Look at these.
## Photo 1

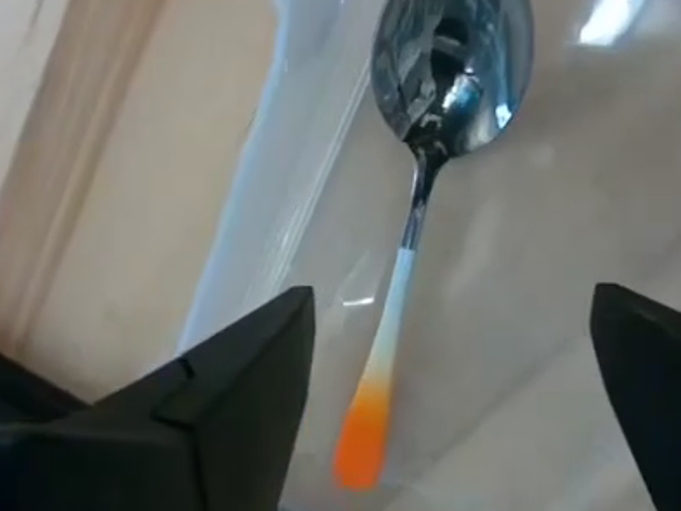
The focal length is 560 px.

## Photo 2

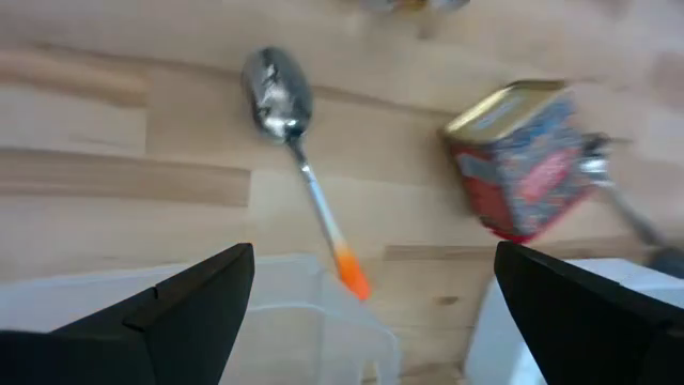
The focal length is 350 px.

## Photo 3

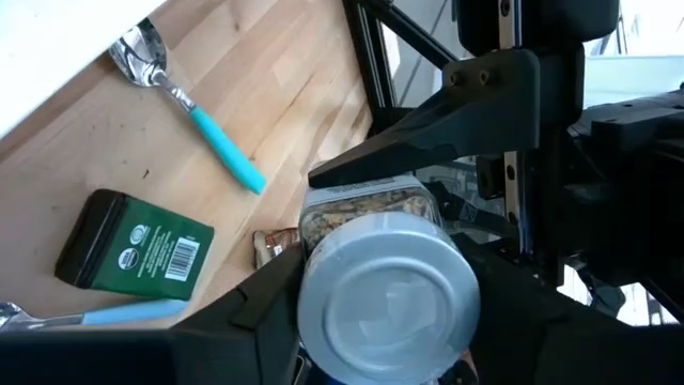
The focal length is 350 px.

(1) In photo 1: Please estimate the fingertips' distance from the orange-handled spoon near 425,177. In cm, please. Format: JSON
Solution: {"value_cm": 3.7}
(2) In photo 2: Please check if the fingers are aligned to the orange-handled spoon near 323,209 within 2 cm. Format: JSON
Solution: {"value": false}
